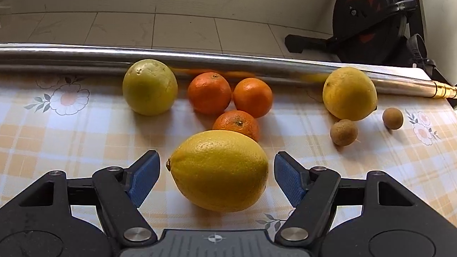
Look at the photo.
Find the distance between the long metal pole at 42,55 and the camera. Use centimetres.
21.1 centimetres.

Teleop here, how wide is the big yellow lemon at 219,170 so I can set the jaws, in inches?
2.4 inches.

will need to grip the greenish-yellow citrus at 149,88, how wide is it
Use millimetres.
44 millimetres.

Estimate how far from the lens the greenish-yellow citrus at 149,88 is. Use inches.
7.9 inches.

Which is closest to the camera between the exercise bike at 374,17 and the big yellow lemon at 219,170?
The big yellow lemon.

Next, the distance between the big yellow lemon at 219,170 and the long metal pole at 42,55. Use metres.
0.196 metres.

